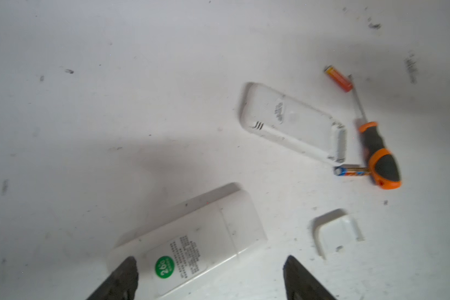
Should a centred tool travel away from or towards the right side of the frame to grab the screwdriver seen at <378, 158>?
towards
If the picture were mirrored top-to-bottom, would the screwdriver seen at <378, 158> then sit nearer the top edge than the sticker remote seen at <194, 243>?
no
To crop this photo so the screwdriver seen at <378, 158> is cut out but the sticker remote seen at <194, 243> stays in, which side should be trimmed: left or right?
right
